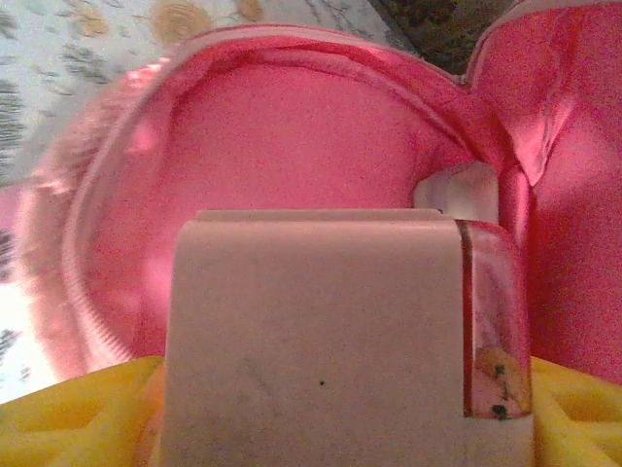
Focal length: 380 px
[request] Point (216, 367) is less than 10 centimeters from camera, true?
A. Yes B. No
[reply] A
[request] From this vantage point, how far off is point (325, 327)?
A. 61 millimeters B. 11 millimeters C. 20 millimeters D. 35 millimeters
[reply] A
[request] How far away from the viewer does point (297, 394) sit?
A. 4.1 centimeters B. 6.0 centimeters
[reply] B
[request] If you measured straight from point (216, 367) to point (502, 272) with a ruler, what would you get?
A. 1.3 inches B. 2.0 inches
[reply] B
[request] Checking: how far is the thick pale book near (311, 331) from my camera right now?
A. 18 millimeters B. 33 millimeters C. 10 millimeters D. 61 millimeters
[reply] D
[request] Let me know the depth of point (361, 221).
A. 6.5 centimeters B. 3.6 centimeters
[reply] A
